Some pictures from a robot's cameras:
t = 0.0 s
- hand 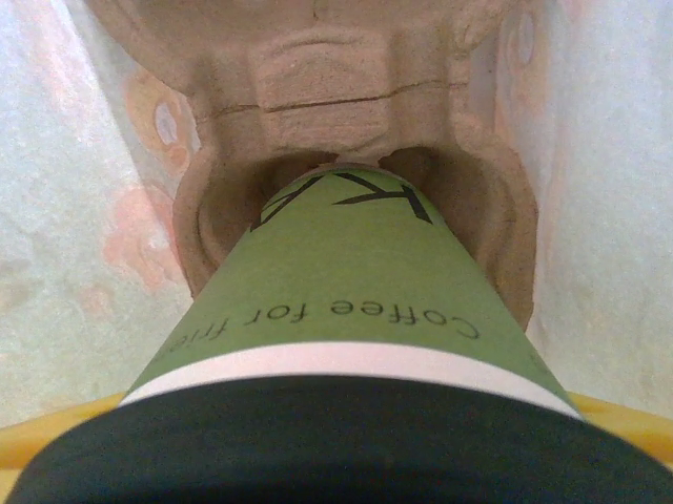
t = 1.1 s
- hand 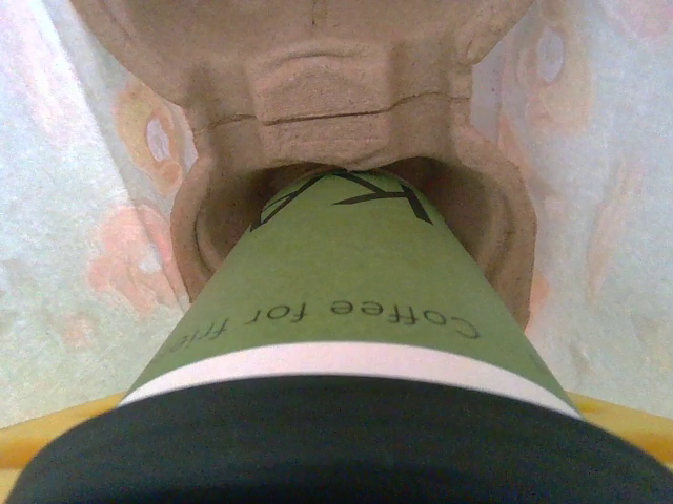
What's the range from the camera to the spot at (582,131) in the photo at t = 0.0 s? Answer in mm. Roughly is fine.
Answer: About 150 mm from the camera.
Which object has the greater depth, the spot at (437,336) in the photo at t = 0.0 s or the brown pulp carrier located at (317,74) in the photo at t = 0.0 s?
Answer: The brown pulp carrier located at (317,74) in the photo at t = 0.0 s is the more distant one.
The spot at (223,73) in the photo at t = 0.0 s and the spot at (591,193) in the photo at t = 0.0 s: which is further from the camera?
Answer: the spot at (591,193) in the photo at t = 0.0 s
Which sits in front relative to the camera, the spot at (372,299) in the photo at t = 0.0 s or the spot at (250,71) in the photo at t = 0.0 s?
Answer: The spot at (372,299) in the photo at t = 0.0 s is in front.
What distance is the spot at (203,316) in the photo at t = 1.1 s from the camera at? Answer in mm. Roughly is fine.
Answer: About 75 mm from the camera.
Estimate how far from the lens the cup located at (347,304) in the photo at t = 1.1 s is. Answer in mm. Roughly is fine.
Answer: Maybe 67 mm.
